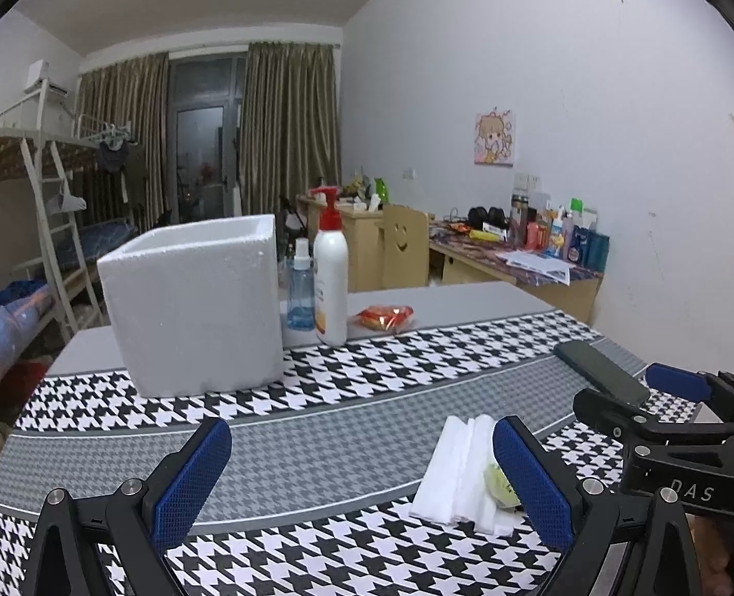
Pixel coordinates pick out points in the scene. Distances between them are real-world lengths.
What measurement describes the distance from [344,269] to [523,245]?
3.562ft

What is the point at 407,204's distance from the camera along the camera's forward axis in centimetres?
236.3

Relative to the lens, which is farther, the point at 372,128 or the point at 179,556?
the point at 372,128

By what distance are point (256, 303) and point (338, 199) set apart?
2.712 meters

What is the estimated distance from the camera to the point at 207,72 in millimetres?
2772

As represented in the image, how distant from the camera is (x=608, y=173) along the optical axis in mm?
899

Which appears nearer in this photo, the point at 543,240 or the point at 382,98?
the point at 543,240

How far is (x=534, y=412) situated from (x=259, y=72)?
4.087 meters

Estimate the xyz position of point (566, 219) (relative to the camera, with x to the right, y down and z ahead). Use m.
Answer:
(0.801, -0.333, 1.075)

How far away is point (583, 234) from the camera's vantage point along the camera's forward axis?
101.3 centimetres

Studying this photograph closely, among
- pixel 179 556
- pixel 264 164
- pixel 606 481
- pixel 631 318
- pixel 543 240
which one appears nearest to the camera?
pixel 179 556

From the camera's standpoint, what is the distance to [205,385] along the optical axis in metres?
0.295

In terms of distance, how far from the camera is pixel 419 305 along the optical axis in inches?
21.65

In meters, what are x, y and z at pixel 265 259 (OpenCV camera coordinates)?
(-0.087, -0.034, 0.264)

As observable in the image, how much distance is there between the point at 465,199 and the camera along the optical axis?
1.752 metres

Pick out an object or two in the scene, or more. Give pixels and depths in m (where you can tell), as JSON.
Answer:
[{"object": "red snack packet", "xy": [384, 318], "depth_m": 0.450}, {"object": "pack", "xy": [500, 482]}, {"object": "pump bottle", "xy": [330, 277], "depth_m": 0.375}, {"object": "white foam box", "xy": [194, 303], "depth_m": 0.258}, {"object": "tissues", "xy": [456, 470], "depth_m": 0.220}, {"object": "small blue bottle", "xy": [301, 289], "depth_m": 0.431}]

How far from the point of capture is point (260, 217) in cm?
39.1

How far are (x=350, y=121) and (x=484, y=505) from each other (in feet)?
12.213
